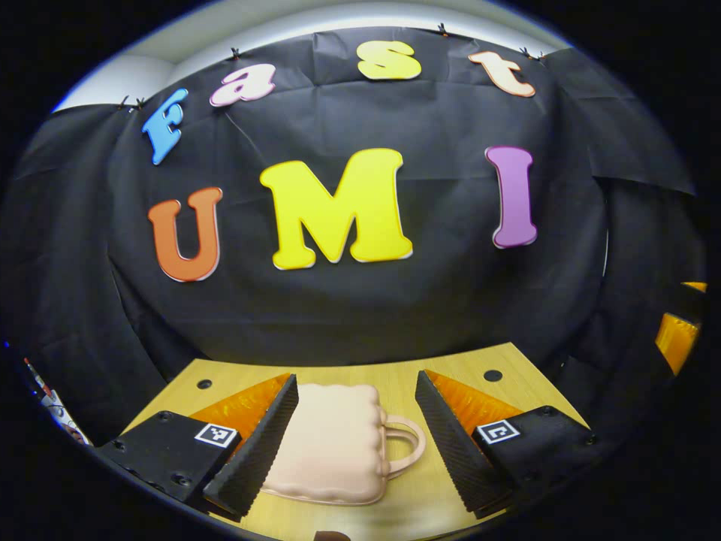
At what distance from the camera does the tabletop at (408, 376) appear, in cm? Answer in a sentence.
Measured from the camera, the tabletop at (408, 376) is 59.0 centimeters away.
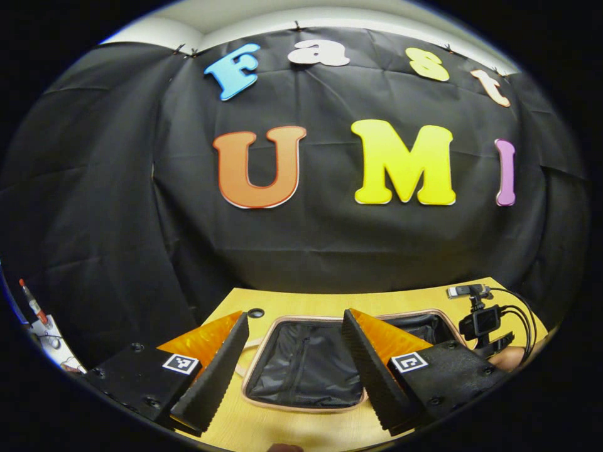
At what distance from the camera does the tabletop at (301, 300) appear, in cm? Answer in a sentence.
Measured from the camera, the tabletop at (301, 300) is 63.4 centimeters away.
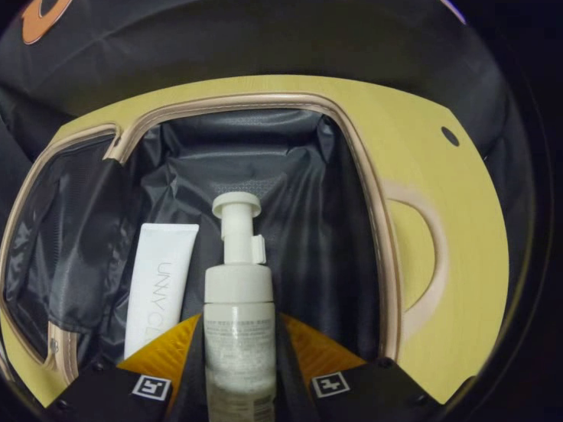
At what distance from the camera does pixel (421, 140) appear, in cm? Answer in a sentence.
Measured from the camera, pixel (421, 140) is 34.7 centimeters away.
